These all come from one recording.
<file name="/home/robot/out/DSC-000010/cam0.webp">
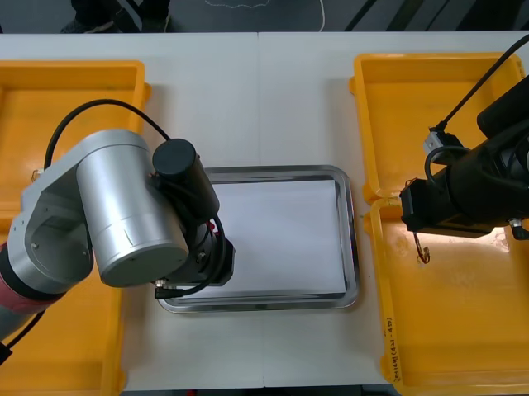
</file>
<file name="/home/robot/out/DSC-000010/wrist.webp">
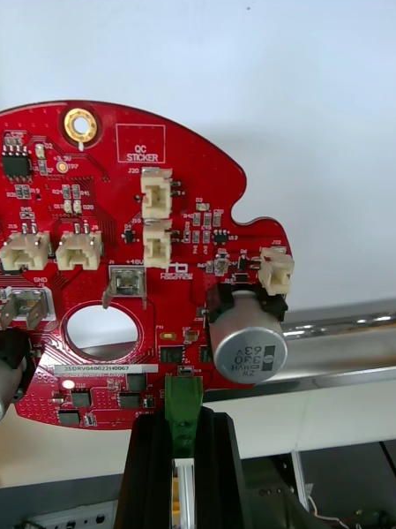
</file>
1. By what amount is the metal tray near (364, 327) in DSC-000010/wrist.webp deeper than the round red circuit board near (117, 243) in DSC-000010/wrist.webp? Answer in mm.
Roughly 115 mm.
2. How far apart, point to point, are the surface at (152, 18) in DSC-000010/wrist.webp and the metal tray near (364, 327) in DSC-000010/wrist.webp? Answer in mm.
Roughly 185 mm.
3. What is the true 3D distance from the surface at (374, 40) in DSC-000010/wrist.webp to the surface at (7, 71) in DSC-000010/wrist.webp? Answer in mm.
Roughly 137 mm.
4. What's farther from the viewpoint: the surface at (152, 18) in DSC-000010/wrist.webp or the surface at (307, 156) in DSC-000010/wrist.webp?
The surface at (307, 156) in DSC-000010/wrist.webp.
